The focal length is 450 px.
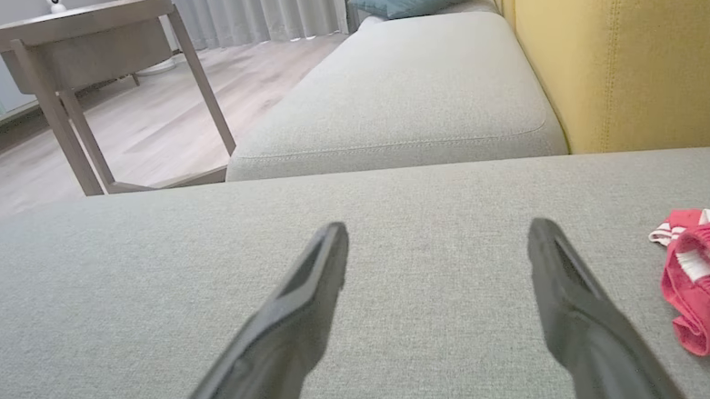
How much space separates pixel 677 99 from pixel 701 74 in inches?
1.50

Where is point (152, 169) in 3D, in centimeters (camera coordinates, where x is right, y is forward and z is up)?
(-73.0, 177.0, 11.0)

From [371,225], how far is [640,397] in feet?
1.116

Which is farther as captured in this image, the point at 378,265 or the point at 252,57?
the point at 252,57

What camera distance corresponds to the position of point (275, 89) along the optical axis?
252.0 centimetres

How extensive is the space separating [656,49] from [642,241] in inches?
12.17

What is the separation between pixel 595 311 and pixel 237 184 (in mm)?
548

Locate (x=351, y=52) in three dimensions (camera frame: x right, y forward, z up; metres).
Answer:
(-0.007, 1.197, 0.390)

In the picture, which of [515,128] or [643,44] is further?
[515,128]

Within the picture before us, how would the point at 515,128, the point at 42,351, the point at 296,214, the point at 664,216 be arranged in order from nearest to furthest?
the point at 664,216, the point at 42,351, the point at 296,214, the point at 515,128

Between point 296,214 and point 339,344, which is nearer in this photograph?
point 339,344

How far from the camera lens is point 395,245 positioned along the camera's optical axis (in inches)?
14.26

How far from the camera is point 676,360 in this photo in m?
0.219

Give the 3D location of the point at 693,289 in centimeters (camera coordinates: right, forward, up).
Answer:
(18.8, 22.1, -5.1)

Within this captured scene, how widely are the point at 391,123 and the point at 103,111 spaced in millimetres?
2517

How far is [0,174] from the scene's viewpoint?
6.842ft

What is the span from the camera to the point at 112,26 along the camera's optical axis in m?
1.100

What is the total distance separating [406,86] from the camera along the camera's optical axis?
0.802 m

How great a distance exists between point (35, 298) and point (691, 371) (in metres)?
0.497

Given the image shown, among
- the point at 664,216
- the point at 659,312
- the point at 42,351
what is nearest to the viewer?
the point at 659,312

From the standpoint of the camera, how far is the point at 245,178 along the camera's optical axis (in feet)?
2.478

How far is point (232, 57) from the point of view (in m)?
3.608

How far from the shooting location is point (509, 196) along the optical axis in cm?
39.4
